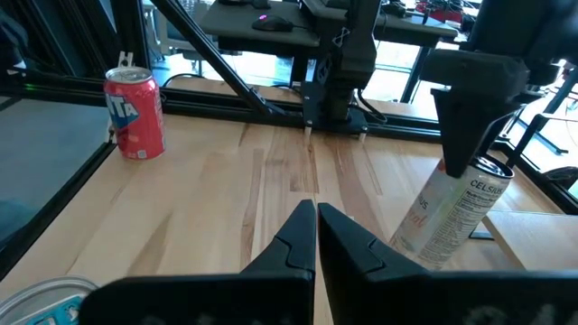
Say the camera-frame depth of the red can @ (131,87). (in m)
Depth: 0.370 m.

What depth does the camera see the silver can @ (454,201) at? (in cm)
It's roughly 22.8 cm from the lens.

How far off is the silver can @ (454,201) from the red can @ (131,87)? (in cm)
About 38.4 cm apart.

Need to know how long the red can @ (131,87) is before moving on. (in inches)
Roughly 5.0 in at its longest.

